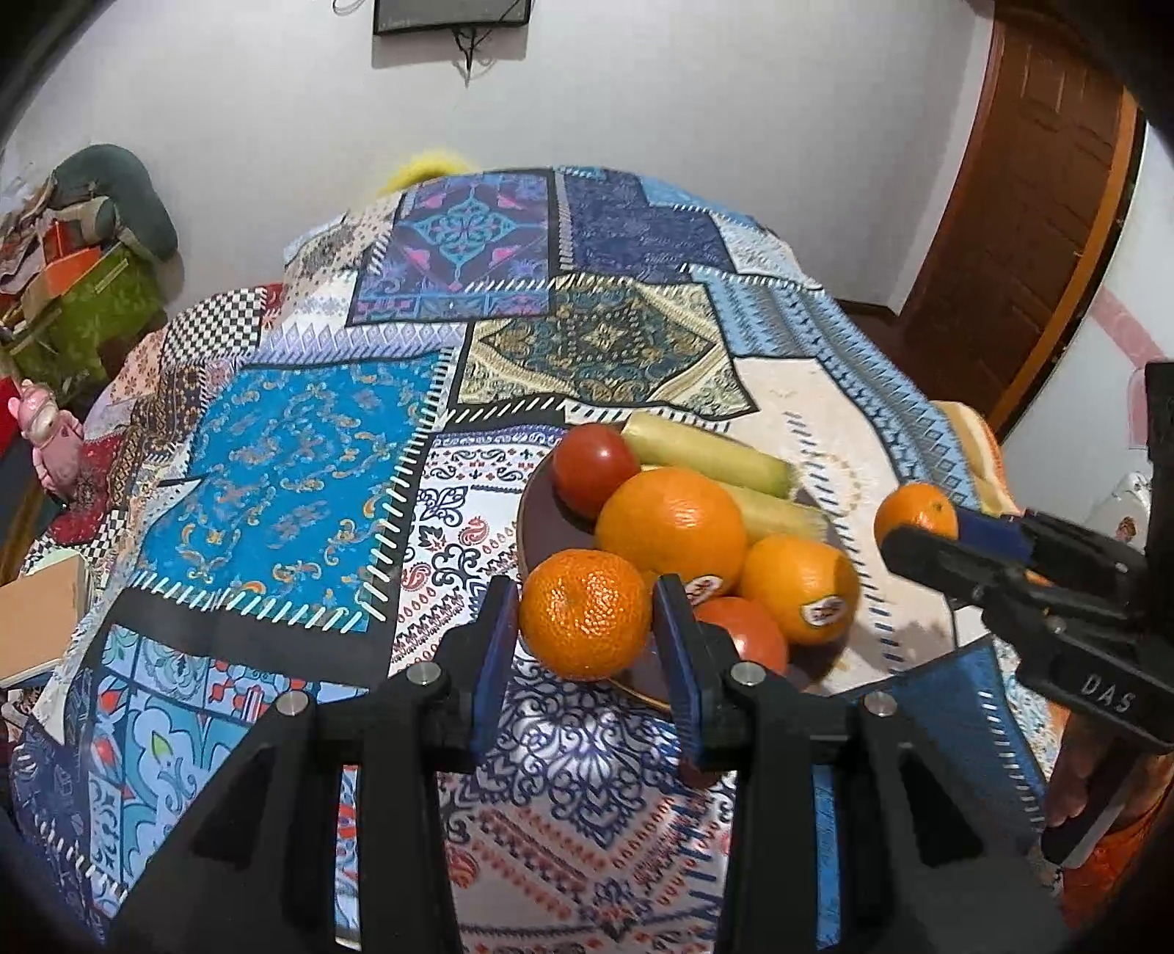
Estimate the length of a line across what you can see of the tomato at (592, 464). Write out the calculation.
Real span ≈ 4.5 cm
Opposite edges: (561, 500), (619, 433)
Apparent span = √((619 − 561)² + (500 − 433)²) = 89 px
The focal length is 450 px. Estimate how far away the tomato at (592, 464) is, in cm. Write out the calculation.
Depth = focal length × real span / apparent span = 450 × 4.5 / 89 = 22.8 cm
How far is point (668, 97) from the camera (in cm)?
97.1
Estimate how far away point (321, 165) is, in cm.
86.7
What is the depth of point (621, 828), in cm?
13.5
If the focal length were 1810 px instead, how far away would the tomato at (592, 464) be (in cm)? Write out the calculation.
Depth = focal length × real span / apparent span = 1810 × 4.5 / 89 = 91.5 cm
